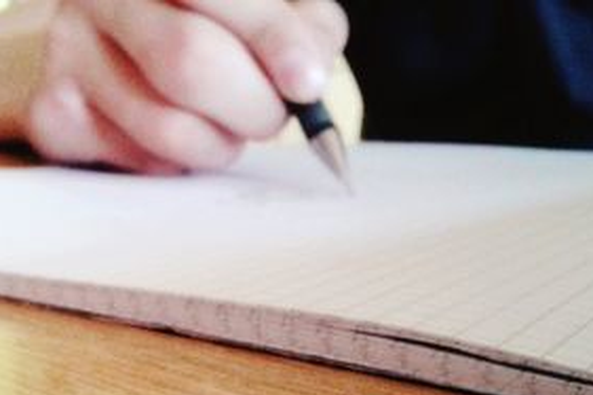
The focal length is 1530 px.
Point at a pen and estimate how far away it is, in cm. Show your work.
Pixel: (323, 138)
Endpoints: (302, 104), (351, 191)
Size in pixels = √((351 - 302)² + (191 - 104)²) = 100 px
Actual size ≈ 3.2 cm
Distance from the camera = focal length × actual size / size in pixels = 1530 × 3.2 / 100 = 49.0 cm
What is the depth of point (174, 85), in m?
0.514
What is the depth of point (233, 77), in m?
0.508
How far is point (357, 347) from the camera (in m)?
0.333
